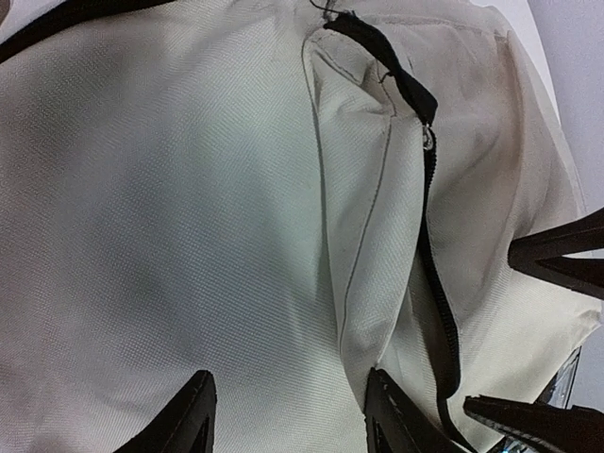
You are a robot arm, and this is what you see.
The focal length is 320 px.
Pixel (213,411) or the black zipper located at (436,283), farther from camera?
The black zipper located at (436,283) is further away.
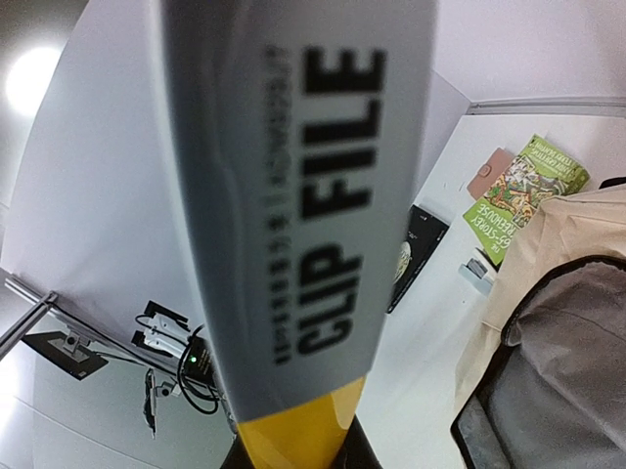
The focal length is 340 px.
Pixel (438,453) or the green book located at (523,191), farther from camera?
The green book located at (523,191) is further away.
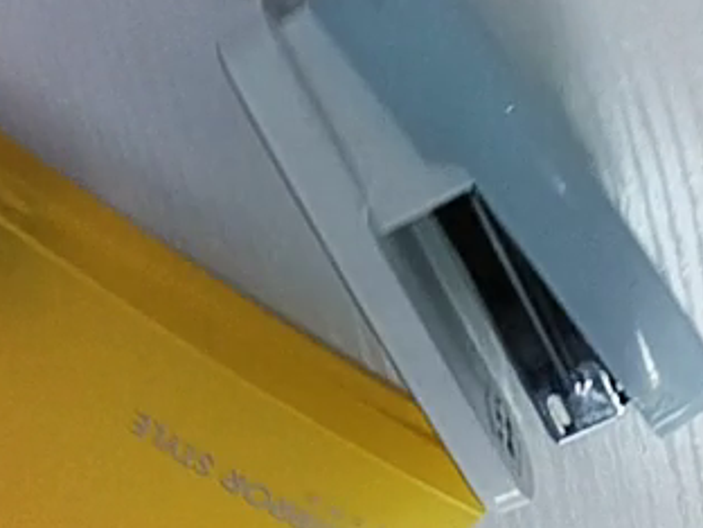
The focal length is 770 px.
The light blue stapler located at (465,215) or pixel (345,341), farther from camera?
Pixel (345,341) is further away.
